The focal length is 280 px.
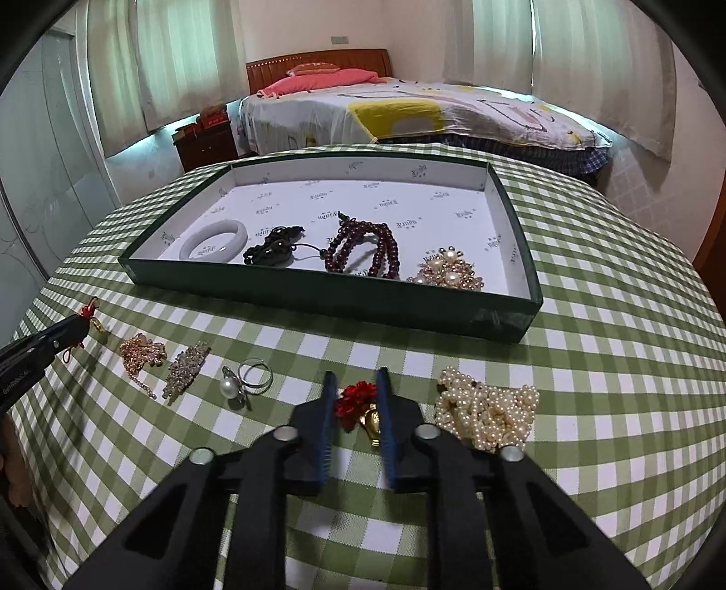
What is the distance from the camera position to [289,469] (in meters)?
0.066

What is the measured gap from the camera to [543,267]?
0.181 metres

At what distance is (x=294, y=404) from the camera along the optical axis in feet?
0.427

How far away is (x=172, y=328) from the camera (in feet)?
0.563

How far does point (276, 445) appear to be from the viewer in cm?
7.1

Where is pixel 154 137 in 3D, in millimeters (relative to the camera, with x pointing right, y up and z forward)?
(-1695, 1474, 1539)

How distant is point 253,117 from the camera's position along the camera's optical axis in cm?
128.5

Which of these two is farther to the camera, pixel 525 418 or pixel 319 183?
pixel 319 183

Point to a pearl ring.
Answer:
(245, 381)

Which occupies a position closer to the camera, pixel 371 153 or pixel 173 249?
pixel 173 249

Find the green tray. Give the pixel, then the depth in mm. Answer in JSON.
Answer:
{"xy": [318, 291], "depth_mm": 149}

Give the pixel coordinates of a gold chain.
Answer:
[141, 354]

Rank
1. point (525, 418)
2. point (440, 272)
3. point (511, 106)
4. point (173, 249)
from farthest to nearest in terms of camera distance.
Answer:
point (511, 106) → point (173, 249) → point (440, 272) → point (525, 418)

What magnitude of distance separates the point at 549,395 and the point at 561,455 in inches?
1.35

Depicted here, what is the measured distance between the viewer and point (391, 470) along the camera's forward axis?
67 mm

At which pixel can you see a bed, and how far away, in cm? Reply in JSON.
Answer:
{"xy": [409, 114], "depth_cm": 46.4}

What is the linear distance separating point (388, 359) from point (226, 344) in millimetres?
98

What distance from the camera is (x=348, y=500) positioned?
9.7 cm

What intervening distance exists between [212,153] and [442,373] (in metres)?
2.269

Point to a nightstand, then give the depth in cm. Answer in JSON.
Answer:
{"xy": [204, 143], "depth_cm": 157.5}

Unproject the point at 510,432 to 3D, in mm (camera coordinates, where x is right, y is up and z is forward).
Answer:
(69, -53, 100)

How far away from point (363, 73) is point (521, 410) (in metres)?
2.428

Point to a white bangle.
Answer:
(213, 245)
